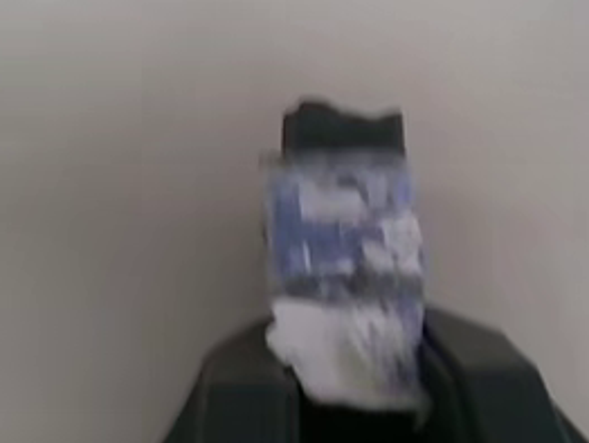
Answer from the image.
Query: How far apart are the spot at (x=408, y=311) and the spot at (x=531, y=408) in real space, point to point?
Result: 0.7 inches
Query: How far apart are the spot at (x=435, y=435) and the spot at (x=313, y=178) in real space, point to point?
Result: 1.2 inches
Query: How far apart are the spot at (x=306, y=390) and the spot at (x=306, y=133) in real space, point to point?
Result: 1.3 inches
